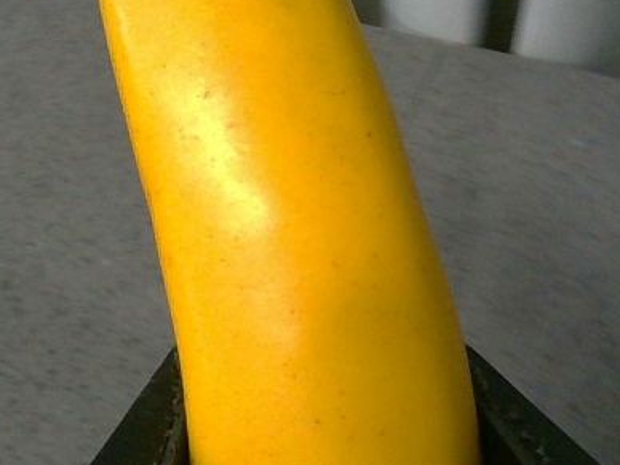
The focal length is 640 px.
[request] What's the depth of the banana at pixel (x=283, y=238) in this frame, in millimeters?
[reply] 70 mm.
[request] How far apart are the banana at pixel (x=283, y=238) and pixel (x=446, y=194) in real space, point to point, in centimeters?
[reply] 25.1 cm.
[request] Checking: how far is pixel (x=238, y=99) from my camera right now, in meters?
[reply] 0.072 m.
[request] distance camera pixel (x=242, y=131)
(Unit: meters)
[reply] 0.072 m.
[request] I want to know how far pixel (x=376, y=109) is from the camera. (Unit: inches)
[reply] 3.1 in.
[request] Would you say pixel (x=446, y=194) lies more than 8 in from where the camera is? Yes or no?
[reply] Yes.
